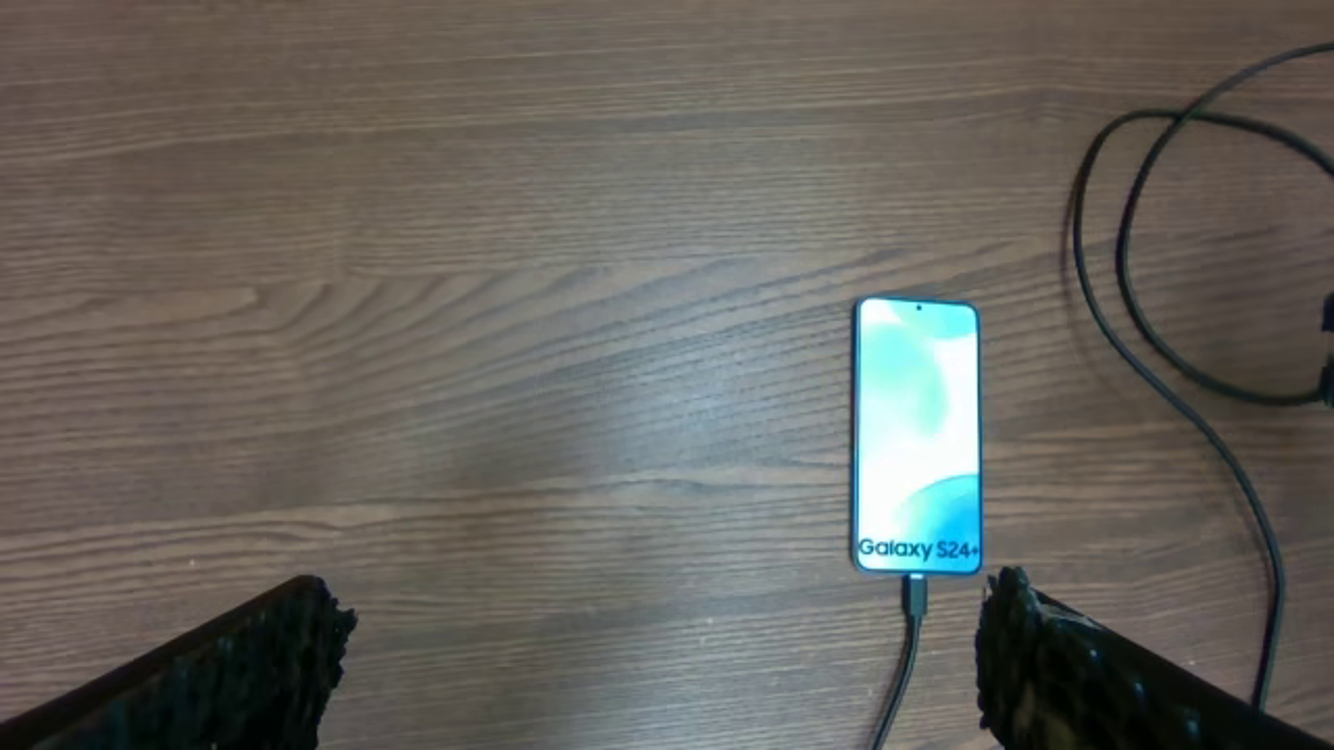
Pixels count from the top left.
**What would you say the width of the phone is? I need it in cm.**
7.6 cm.

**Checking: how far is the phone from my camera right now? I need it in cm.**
39.7 cm.

